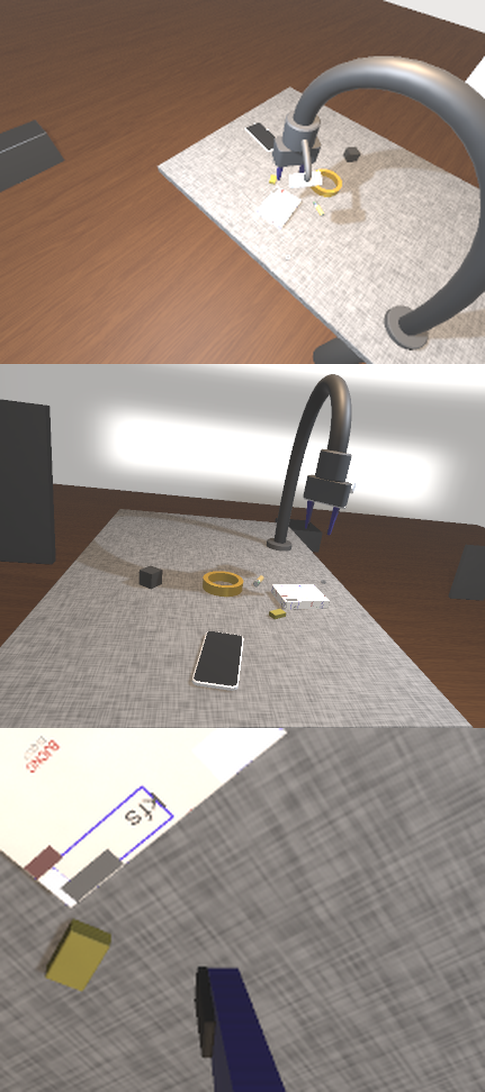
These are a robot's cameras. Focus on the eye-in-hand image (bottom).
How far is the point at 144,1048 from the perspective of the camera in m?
0.379

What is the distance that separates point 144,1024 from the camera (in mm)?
368

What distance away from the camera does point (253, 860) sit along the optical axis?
317 mm

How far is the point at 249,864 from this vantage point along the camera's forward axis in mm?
318

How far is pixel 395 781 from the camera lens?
11.91 inches

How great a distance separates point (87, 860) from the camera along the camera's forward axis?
28.2 cm

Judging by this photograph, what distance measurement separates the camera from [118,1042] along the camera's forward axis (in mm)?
374

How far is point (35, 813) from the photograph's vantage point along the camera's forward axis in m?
0.268
